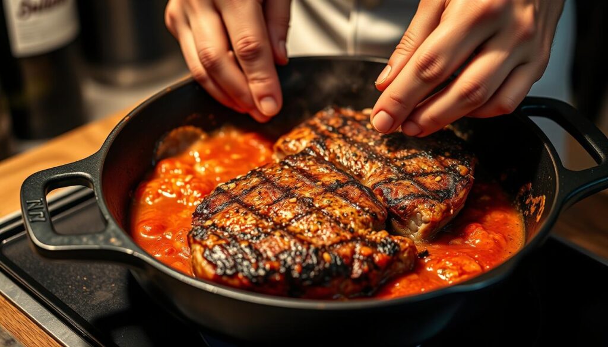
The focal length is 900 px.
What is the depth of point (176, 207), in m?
0.702
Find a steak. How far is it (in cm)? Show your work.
Location: (296, 233)
Edge pixels: (192, 224), (412, 242)
Size in the image = √((412 - 192)² + (242 - 224)²) = 221 px
Physical size ≈ 14.9 cm
Depth = focal length × physical size / size in the image = 900 × 14.9 / 221 = 60.7 cm
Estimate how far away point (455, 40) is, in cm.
62.5
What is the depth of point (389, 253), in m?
0.597
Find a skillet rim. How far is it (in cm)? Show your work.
Location: (329, 303)
Edge pixels: (99, 201), (537, 245)
Size in the image = √((537 - 99)² + (245 - 201)²) = 440 px
Physical size ≈ 26.0 cm
Depth = focal length × physical size / size in the image = 900 × 26.0 / 440 = 53.2 cm
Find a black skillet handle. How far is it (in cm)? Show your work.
Location: (69, 242)
Edge pixels: (31, 175), (120, 262)
Size in the image = √((120 - 31)² + (262 - 175)²) = 124 px
Physical size ≈ 7.7 cm
Depth = focal length × physical size / size in the image = 900 × 7.7 / 124 = 55.9 cm
